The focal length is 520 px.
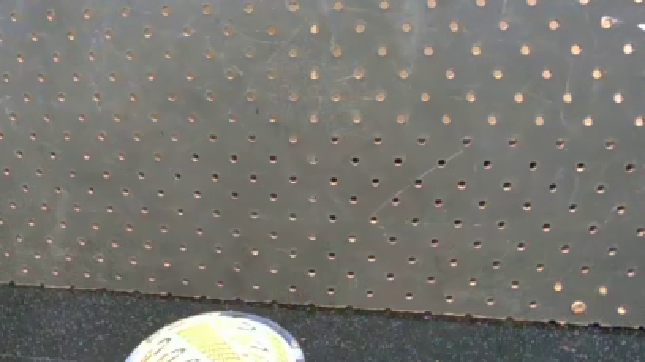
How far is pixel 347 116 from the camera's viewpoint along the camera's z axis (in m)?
0.32

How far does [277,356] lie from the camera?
258 millimetres

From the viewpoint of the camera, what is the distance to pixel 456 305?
1.140ft

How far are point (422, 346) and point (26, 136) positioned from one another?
30.0 centimetres

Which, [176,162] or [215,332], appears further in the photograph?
[176,162]

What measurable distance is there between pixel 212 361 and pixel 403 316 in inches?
5.37

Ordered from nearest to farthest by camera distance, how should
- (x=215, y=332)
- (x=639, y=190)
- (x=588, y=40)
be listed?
(x=215, y=332), (x=588, y=40), (x=639, y=190)

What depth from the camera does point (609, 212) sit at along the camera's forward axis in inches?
12.64

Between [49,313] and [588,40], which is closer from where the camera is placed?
[588,40]

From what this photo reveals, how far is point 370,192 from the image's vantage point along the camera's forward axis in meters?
0.33

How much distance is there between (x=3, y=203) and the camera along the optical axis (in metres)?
0.36

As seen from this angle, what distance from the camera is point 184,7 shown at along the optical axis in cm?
30.8

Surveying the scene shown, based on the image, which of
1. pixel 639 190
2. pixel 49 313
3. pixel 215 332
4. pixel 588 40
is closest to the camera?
pixel 215 332

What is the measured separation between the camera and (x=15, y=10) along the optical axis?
1.034 ft

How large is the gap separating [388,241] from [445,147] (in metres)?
0.07

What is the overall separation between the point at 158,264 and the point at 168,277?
0.01m

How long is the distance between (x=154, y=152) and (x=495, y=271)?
23.3cm

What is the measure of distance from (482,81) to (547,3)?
0.05m

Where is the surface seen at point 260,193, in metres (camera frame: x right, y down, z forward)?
(-0.042, 0.009, 0.338)

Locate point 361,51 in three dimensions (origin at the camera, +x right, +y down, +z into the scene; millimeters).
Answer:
(21, -73, 306)

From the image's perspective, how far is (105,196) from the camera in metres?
0.35

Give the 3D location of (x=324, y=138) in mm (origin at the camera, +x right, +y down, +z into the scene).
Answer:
(0, -26, 323)

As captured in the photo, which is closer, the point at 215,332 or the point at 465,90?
the point at 215,332
